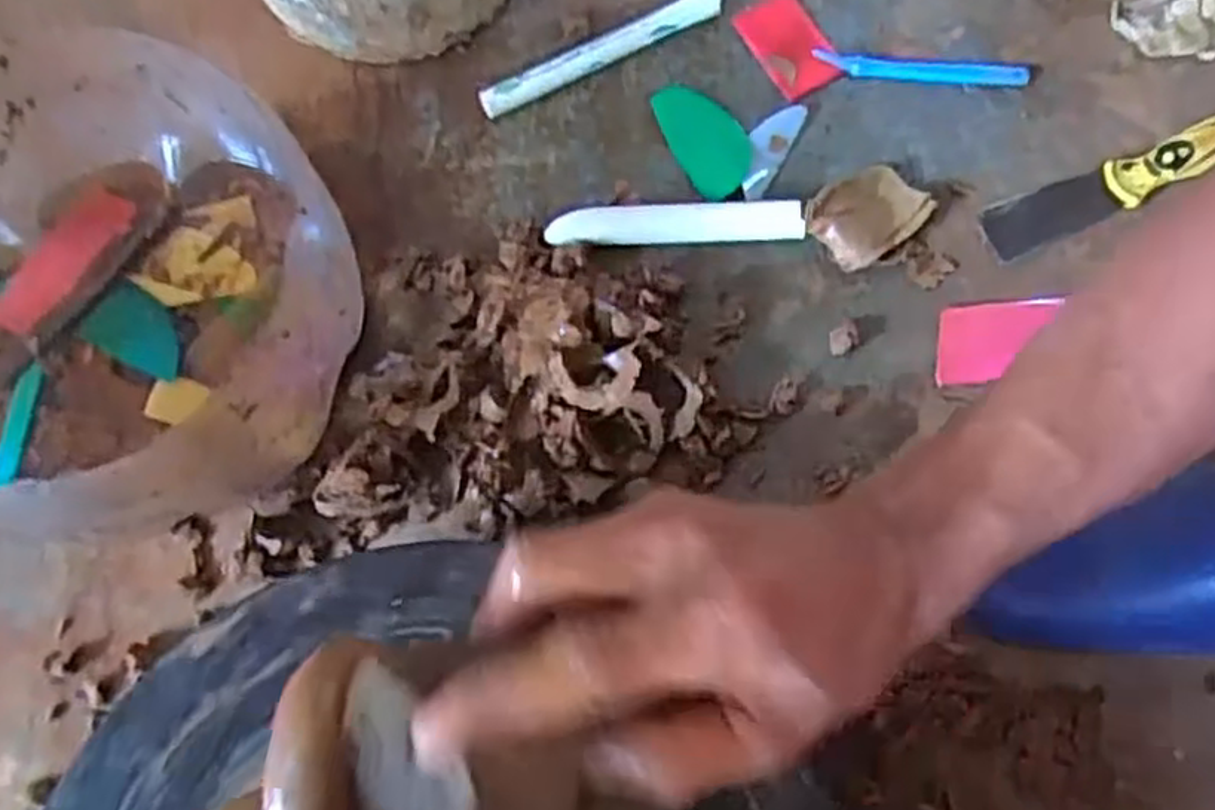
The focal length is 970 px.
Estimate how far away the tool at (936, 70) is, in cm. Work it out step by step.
Edges: (819, 62), (1032, 80)
Physical size across the view ≈ 13.8 cm
Size in pixels = √((1032 − 819)² + (80 − 62)²) = 214 px
Depth = focal length × physical size ÷ size in pixels = 970 × 13.8 ÷ 214 = 62.6 cm
